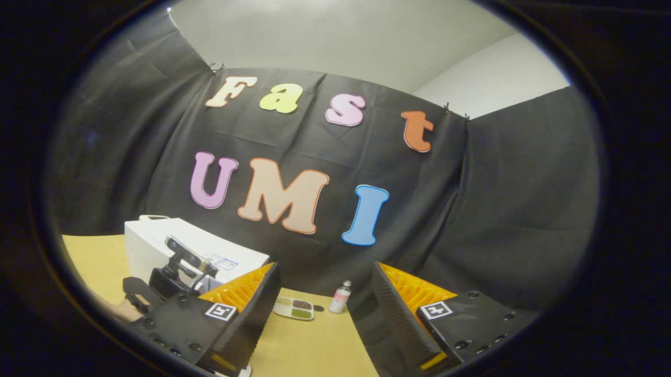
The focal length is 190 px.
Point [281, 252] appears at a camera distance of 30.2 in.
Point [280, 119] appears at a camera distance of 32.5 in.
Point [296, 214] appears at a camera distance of 31.0 in.
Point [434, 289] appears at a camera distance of 3.4 in.
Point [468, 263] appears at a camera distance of 21.9 in.
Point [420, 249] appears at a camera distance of 32.0 in.
